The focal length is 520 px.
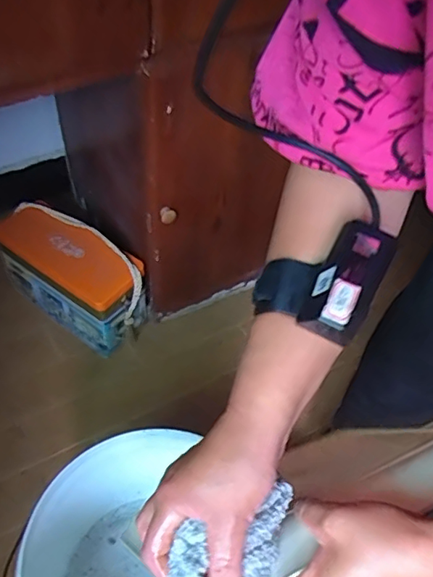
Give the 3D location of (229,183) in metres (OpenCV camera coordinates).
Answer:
(0.017, -0.177, 0.945)

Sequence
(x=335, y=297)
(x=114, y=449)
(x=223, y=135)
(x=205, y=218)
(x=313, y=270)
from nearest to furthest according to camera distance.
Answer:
(x=335, y=297) < (x=313, y=270) < (x=114, y=449) < (x=223, y=135) < (x=205, y=218)

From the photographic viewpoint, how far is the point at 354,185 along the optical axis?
34.6cm

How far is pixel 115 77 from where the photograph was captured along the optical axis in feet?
2.504

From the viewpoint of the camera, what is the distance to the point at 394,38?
0.912ft

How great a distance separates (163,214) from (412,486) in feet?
2.089

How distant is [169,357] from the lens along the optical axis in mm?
1113

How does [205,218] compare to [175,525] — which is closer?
[175,525]

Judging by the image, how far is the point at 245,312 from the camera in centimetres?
118.2

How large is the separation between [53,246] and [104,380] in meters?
0.295

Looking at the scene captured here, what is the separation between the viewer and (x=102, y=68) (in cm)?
74.2

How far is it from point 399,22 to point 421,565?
0.277m

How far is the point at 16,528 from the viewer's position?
2.781ft

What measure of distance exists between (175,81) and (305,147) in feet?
1.598

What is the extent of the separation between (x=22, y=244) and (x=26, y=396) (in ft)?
1.008

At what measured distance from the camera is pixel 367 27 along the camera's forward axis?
0.915 feet

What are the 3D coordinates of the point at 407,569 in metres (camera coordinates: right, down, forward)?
(0.106, 0.158, 0.284)

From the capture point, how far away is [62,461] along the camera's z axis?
36.85 inches

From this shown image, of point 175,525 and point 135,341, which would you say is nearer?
point 175,525

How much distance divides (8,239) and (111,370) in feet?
1.117

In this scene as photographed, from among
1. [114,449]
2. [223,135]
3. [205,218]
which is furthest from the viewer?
[205,218]

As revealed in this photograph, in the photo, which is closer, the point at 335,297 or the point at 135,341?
the point at 335,297

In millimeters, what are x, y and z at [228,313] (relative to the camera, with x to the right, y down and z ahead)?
(23, 62, 1184)
